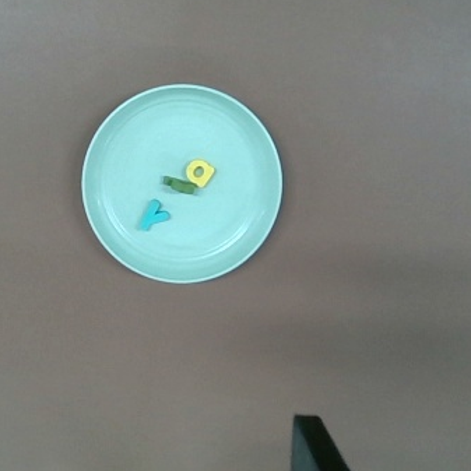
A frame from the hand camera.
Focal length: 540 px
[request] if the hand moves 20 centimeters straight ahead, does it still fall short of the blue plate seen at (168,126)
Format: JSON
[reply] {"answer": true}
